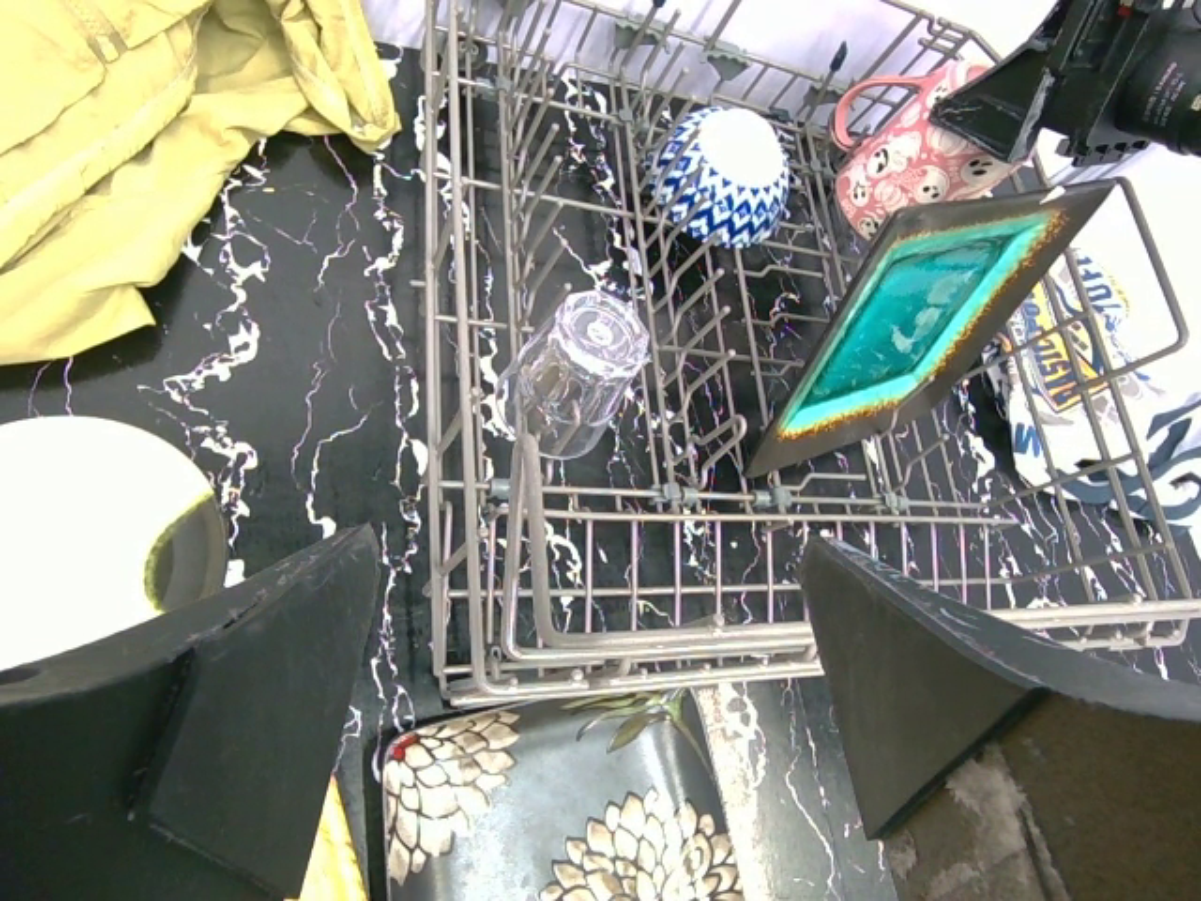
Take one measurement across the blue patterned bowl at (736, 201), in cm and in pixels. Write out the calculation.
Real size ≈ 9.9 cm
Edges: (653, 177), (787, 177)
Size in the image = 787 − 653 = 134 px
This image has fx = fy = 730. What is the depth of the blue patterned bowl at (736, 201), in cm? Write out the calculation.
Distance from the camera = focal length × real size / size in the image = 730 × 9.9 / 134 = 53.9 cm
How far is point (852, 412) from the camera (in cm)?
51.8
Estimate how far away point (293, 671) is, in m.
0.108
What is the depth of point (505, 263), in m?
0.529
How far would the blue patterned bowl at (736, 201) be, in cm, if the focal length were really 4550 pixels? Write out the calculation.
Distance from the camera = focal length × real size / size in the image = 4550 × 9.9 / 134 = 336.2 cm
